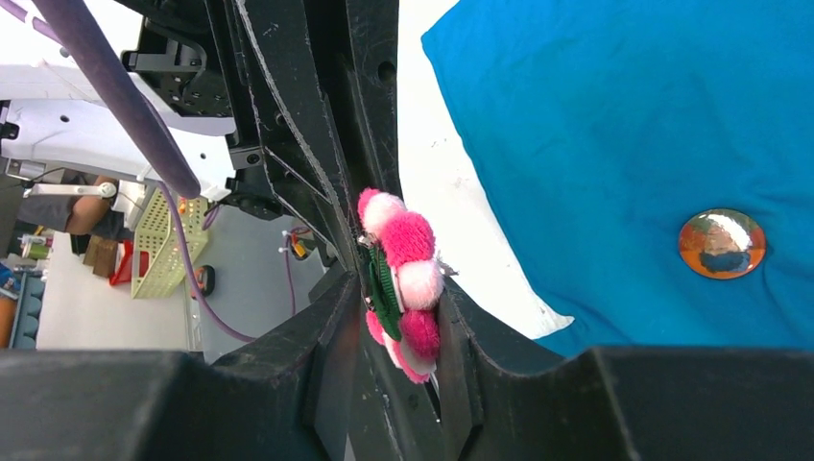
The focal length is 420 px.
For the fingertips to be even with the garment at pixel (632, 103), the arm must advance 7.6 inches.
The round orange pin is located 8.9 inches from the end effector's fingertips.
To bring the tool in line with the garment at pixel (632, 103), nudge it right.
